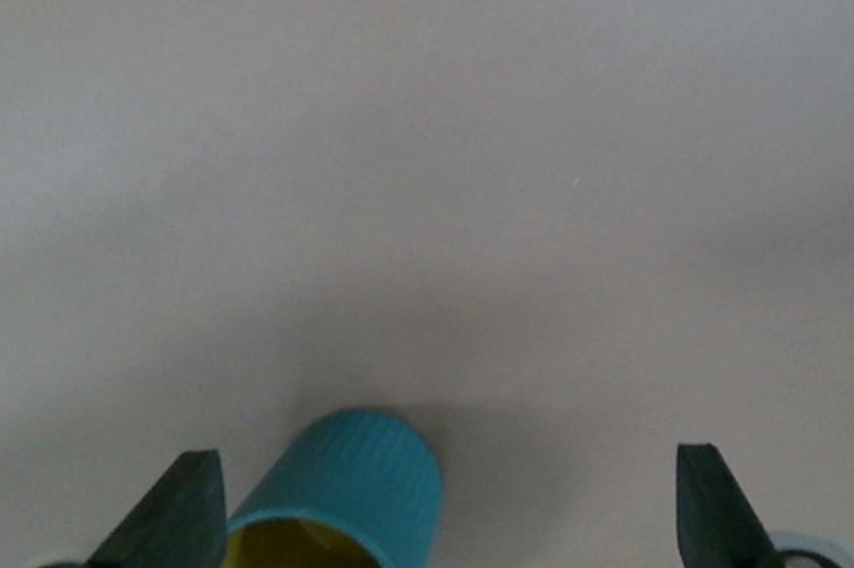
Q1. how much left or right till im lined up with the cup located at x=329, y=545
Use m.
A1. 0.069 left

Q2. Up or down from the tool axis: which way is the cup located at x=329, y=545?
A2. down

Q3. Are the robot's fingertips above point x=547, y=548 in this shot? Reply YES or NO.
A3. YES

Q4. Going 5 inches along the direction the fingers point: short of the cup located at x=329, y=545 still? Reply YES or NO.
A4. YES

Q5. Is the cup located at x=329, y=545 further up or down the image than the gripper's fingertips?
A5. down

